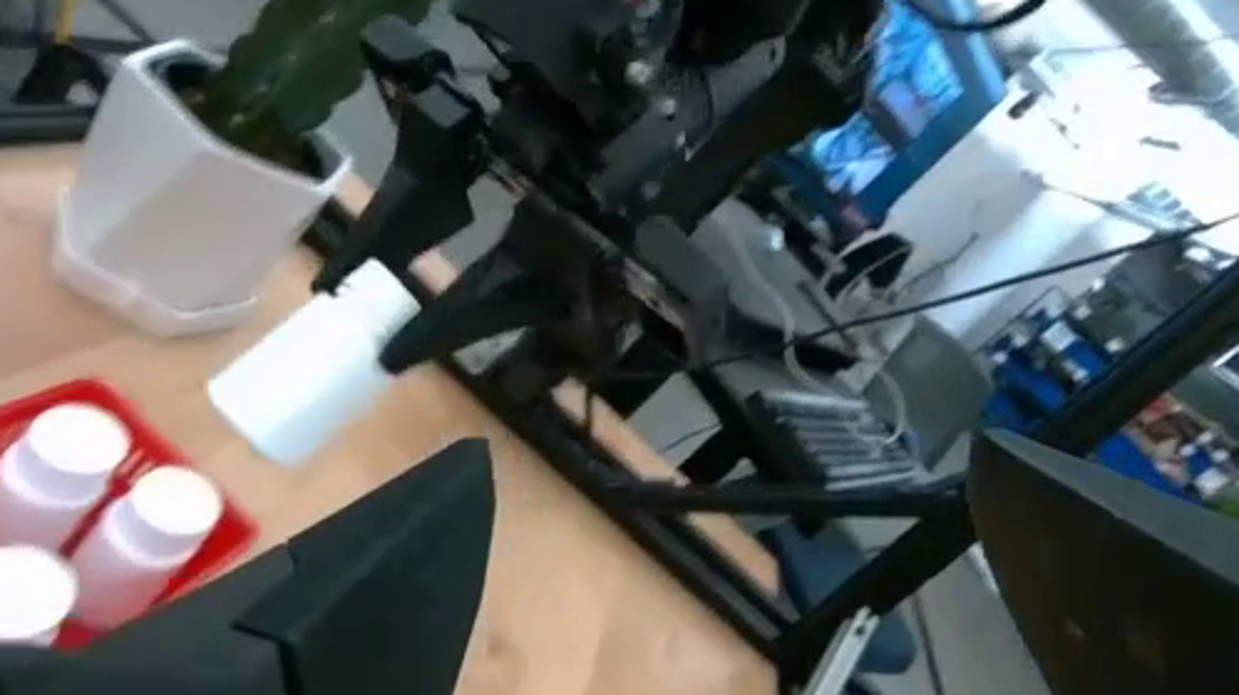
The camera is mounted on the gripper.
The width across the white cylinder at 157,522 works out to 38 millimetres.
